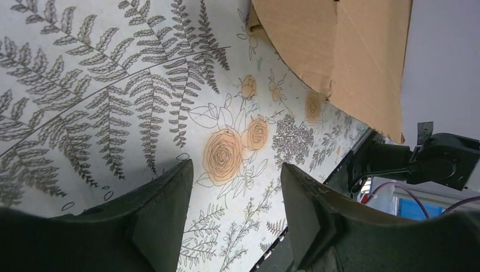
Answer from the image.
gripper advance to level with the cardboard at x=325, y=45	0.043 m
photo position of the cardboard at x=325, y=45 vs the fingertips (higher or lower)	Higher
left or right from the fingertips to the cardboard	Right
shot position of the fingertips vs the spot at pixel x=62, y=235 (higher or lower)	Higher
